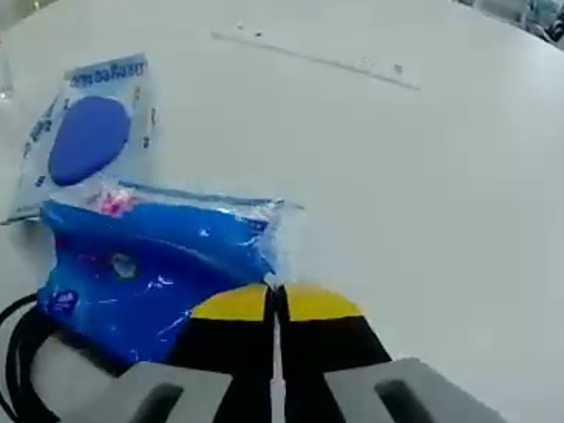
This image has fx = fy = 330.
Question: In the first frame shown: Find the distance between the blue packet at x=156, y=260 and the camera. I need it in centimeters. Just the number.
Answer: 14.1

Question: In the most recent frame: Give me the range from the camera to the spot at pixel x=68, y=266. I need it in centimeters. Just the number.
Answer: 14.4

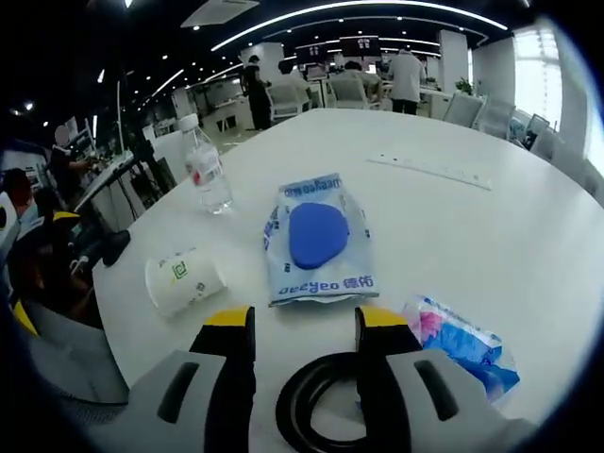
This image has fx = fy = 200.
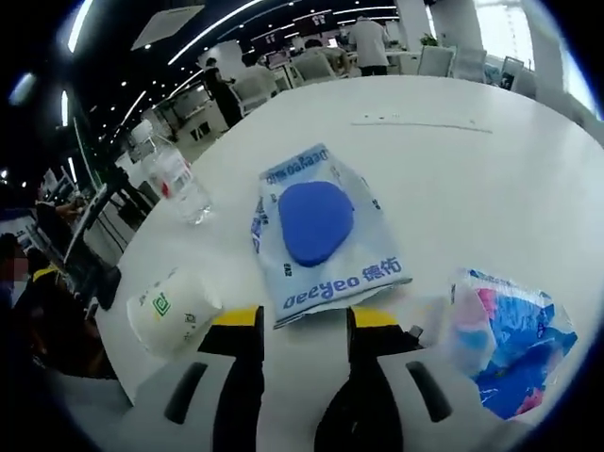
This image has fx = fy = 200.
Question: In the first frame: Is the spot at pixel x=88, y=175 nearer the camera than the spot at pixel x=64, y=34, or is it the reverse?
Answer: spot at pixel x=88, y=175

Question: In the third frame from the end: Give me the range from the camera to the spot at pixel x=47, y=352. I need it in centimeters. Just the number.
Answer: 15.6

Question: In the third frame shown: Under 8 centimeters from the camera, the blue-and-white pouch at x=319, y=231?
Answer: nope

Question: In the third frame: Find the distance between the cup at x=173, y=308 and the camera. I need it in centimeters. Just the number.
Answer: 12.7

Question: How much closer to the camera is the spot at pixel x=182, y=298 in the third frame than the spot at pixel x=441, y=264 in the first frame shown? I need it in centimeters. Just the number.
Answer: 9.2

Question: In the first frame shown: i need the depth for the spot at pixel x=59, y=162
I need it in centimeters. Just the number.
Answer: 22.9

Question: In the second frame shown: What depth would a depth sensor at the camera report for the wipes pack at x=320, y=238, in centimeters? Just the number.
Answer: 24.0

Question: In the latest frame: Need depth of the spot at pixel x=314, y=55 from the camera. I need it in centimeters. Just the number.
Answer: 156.6

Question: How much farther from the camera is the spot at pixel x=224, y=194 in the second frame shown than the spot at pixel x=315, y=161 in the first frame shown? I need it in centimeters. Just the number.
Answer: 4.9

